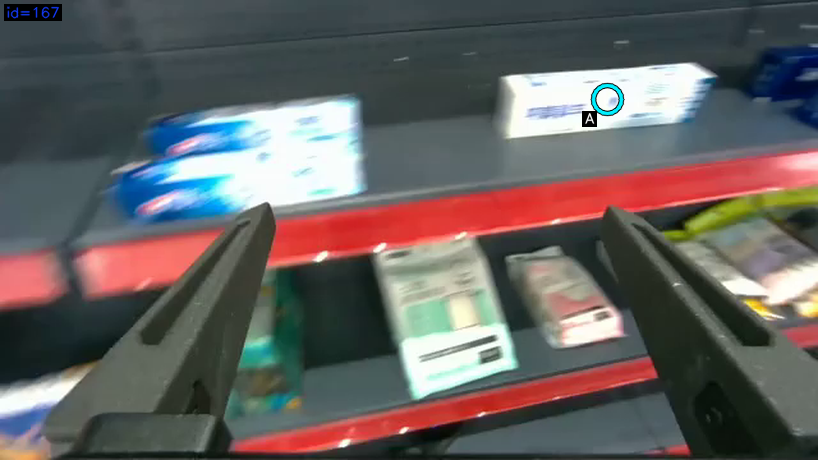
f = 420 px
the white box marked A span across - 6 centimeters.
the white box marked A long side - 22 centimeters.
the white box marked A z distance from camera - 43 centimeters.
